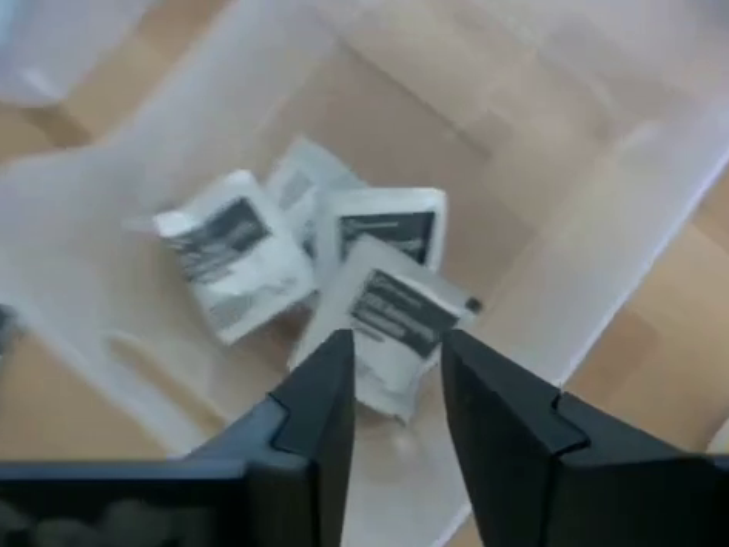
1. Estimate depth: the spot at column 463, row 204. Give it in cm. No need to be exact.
20 cm.
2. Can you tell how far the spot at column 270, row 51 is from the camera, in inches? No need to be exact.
8 in.
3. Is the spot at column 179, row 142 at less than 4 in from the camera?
No.
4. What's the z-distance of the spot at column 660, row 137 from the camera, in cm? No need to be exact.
20 cm.
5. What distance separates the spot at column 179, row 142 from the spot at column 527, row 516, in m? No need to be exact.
0.19 m.
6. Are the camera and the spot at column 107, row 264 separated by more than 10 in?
No.
